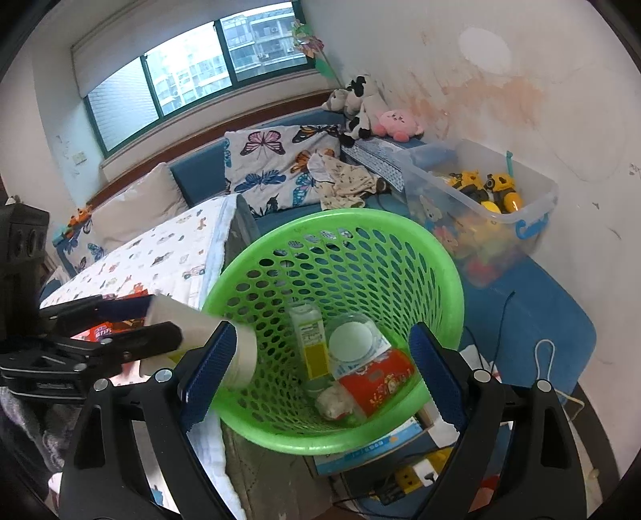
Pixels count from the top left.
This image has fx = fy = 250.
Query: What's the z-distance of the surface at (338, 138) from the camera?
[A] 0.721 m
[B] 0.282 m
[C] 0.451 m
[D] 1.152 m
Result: [D]
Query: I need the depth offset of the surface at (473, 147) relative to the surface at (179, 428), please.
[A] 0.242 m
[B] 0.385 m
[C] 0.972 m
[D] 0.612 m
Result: [D]
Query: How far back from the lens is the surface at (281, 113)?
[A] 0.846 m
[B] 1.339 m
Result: [B]
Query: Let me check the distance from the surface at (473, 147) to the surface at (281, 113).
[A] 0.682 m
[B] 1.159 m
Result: [B]
